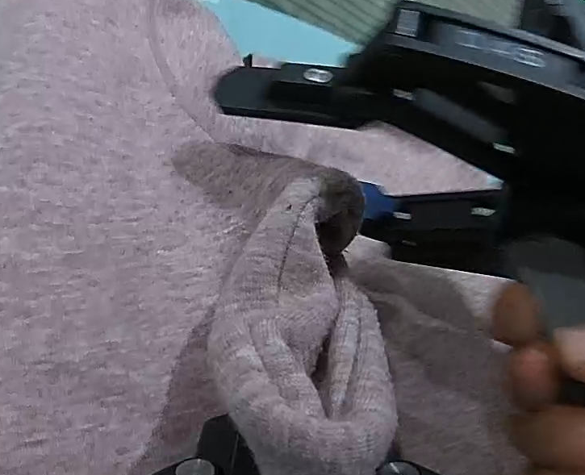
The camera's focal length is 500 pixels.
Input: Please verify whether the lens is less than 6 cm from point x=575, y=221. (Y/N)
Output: N
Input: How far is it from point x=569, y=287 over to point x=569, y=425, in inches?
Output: 1.4 in
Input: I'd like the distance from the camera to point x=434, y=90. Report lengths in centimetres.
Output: 11.3 cm
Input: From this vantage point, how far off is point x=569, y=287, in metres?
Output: 0.118 m
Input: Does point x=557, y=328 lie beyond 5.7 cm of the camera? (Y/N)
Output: Y
